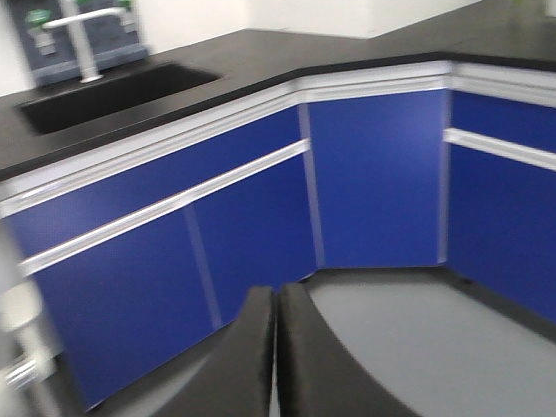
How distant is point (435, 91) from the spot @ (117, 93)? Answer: Around 3.0 feet.
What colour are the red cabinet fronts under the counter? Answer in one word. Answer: Blue
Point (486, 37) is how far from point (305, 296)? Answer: It comes to 4.5 feet.
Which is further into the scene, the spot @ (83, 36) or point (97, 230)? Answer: The spot @ (83, 36) lies farther out.
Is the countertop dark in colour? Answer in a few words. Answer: Yes, it's dark.
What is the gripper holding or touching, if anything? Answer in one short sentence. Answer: The gripper doesn't appear to be holding or touching anything.
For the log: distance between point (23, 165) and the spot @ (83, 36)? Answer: Close to 2.0 feet.
